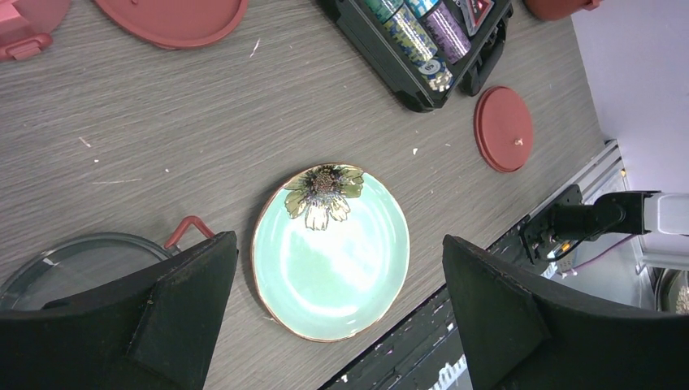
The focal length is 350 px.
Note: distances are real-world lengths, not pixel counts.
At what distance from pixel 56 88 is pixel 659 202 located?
72.3 cm

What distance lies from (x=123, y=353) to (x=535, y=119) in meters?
0.701

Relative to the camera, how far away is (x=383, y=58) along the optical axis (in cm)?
41.8

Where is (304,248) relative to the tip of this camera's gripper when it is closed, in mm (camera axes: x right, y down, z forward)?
(-42, 39, 240)

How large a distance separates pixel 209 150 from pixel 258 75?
99 mm

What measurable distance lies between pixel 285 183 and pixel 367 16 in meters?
0.207

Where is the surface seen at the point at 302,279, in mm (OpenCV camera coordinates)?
(-46, 91, 387)

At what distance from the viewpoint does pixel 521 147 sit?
1.924ft

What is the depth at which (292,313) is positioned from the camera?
373 millimetres

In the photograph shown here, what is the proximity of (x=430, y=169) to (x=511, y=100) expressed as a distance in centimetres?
21.3

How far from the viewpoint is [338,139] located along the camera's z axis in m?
0.425

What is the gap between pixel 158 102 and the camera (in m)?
0.329

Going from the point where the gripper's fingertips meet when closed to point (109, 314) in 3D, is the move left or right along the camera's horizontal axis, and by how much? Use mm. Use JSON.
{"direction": "left", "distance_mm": 44}

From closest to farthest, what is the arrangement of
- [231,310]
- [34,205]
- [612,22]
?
[34,205], [231,310], [612,22]

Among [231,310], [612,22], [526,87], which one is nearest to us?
[231,310]

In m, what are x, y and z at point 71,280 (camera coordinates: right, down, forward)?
(-0.227, 0.070, 0.289)

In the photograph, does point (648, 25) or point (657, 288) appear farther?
point (657, 288)

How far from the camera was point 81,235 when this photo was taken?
296mm

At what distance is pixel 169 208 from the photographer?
330 mm

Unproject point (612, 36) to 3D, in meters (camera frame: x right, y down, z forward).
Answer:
(0.532, -0.318, 0.690)

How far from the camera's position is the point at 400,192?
469mm

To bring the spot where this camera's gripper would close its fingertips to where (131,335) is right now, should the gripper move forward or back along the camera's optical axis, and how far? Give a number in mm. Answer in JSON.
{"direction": "back", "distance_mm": 74}

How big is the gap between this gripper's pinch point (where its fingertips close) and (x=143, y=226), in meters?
0.249

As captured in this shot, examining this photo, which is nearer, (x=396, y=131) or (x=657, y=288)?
(x=396, y=131)

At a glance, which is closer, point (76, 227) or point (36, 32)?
point (36, 32)

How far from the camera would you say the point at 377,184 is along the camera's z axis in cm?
42.4

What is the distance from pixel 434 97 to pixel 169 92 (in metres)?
0.299
